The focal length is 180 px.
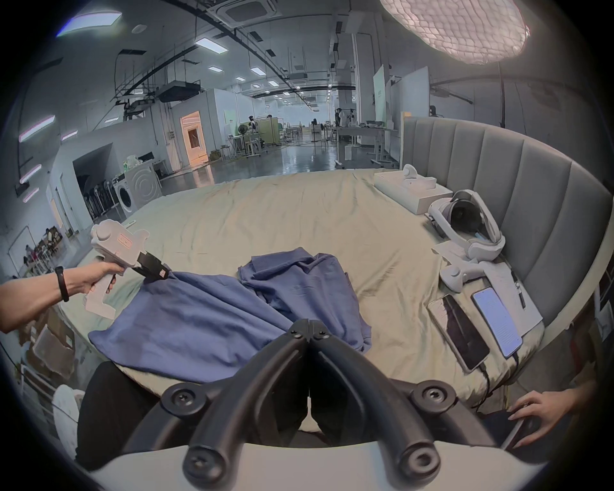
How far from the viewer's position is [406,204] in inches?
22.63

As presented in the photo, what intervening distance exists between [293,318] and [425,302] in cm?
24.6

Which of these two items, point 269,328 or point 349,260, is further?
point 349,260

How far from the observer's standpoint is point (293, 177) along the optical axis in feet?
3.11

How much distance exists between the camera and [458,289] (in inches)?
11.23

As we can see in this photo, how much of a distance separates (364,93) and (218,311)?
611.2 centimetres

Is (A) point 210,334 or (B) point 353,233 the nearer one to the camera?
(A) point 210,334

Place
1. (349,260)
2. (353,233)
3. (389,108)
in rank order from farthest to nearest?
(389,108), (353,233), (349,260)

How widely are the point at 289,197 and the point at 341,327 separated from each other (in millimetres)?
576

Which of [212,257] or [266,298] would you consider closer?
[266,298]

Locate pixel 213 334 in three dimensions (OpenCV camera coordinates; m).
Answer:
(-0.154, 0.145, 0.251)

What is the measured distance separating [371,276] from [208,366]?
33.4 centimetres

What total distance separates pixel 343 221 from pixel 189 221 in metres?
0.60

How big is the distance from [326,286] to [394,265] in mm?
170

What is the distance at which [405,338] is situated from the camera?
9.50 inches

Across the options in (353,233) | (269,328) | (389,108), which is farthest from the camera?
(389,108)

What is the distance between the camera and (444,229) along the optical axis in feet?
1.32

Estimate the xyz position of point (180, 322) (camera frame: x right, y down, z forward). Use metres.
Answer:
(-0.232, 0.140, 0.262)

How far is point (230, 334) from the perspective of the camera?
25.0cm

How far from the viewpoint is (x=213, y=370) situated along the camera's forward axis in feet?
0.64

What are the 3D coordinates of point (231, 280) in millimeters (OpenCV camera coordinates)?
(-145, 67, 328)

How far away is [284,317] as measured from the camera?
10.57 inches

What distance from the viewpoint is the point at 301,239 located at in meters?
0.48
